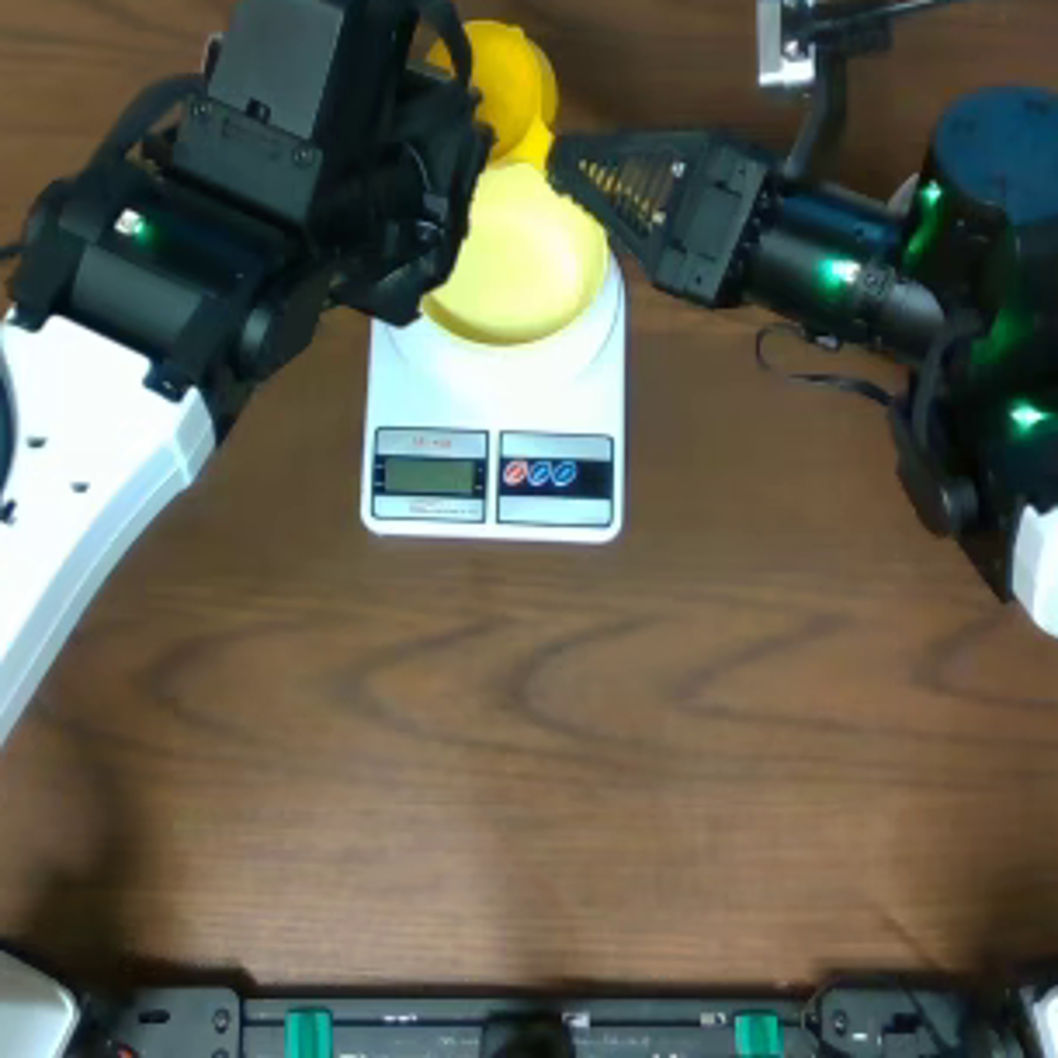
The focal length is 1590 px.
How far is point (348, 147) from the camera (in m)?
0.526
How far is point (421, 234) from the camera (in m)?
0.628
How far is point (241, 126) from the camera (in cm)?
50.6
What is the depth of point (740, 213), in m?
0.614
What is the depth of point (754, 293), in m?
0.647
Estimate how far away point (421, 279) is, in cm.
63.9
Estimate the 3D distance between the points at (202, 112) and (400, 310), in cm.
15.8
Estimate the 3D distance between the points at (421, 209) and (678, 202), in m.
0.118
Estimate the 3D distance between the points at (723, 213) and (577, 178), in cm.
6.4
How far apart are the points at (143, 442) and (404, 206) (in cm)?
18.6
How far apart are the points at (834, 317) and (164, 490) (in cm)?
29.3
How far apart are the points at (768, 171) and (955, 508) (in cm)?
14.6
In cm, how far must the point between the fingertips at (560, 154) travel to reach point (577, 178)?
1.6
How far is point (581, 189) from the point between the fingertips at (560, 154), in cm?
2.1
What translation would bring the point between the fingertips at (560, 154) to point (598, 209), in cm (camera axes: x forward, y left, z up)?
-1.4, -1.5, -2.6
